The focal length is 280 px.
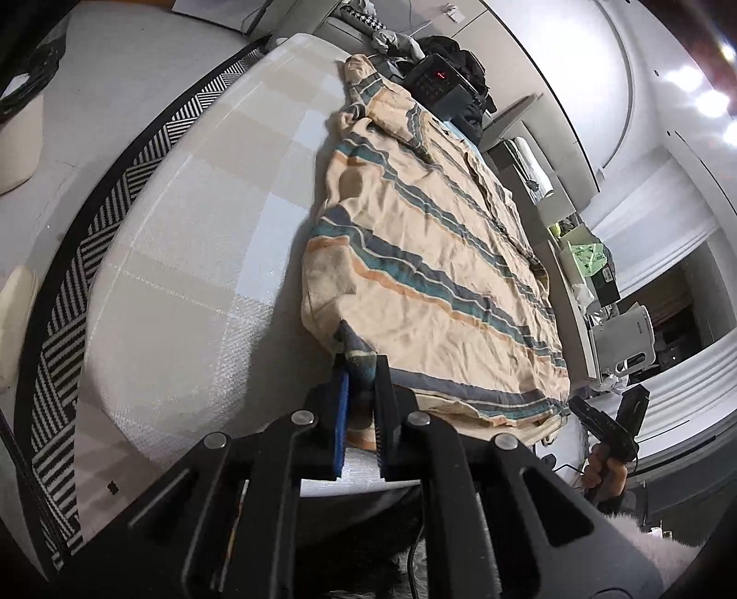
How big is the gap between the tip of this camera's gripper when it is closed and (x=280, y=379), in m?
0.043

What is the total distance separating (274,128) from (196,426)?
22.6 cm

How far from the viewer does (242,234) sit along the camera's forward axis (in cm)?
15.0

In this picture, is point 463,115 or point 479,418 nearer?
point 479,418

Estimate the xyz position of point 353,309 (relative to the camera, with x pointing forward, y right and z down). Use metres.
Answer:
(0.164, -0.006, 0.012)

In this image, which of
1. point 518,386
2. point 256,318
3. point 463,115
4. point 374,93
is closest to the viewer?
point 256,318

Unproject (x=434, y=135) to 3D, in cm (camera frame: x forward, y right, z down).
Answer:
(49.2, 14.0, -30.5)

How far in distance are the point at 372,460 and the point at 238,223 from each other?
0.523ft

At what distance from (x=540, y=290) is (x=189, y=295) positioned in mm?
604

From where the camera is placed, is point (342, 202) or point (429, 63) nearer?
point (342, 202)

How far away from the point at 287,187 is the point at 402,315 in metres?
0.125

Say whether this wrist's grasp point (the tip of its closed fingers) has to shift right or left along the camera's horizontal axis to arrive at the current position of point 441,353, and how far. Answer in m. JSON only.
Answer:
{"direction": "right", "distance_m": 0.063}

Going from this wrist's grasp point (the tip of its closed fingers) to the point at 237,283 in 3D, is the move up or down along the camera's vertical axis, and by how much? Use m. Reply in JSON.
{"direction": "up", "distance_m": 0.038}

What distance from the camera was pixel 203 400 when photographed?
103 millimetres

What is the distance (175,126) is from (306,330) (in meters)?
0.959

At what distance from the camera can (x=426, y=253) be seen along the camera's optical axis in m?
0.258

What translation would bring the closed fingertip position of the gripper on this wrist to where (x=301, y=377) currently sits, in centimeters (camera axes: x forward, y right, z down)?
(1.0, -3.3, 1.2)

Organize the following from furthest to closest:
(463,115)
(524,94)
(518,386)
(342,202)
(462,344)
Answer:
(524,94)
(463,115)
(518,386)
(462,344)
(342,202)

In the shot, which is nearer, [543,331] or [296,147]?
[296,147]

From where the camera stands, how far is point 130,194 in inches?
19.78

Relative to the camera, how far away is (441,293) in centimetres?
24.9

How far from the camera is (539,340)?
0.401m

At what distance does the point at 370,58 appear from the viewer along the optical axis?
4.058 feet

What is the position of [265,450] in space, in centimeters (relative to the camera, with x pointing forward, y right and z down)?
(6.1, -2.5, 4.2)

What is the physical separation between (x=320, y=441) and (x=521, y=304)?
39.3 cm

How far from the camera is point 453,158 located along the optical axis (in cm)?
50.1

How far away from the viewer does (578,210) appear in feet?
10.248
